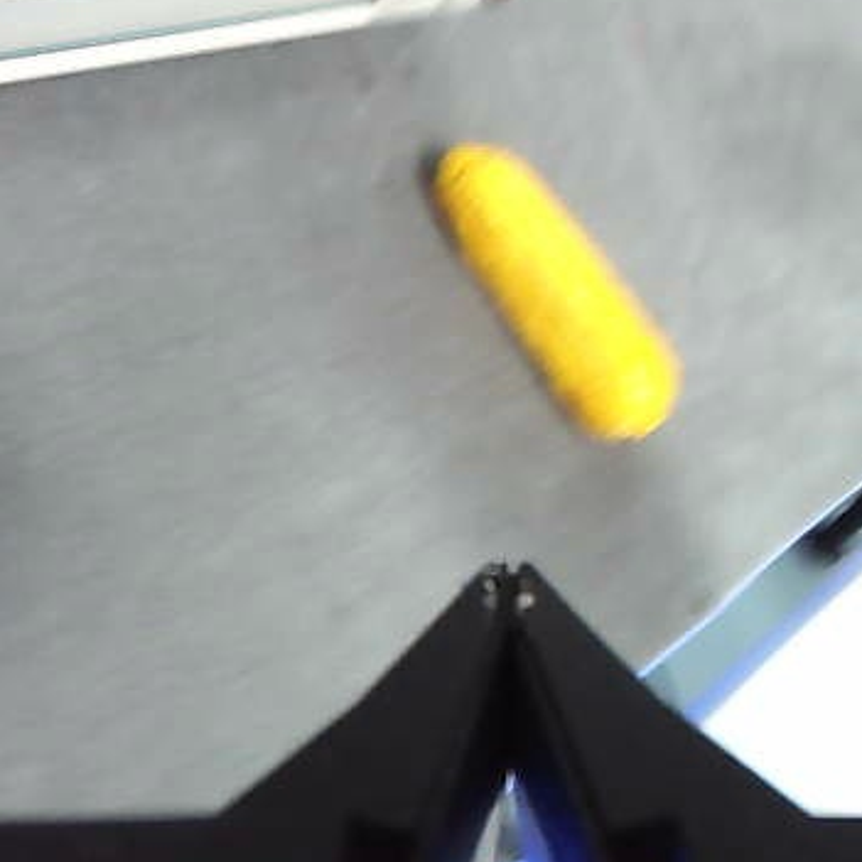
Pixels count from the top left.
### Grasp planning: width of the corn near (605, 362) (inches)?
1.9

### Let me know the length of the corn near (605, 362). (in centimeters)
13.5

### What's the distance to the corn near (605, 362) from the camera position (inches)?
16.9

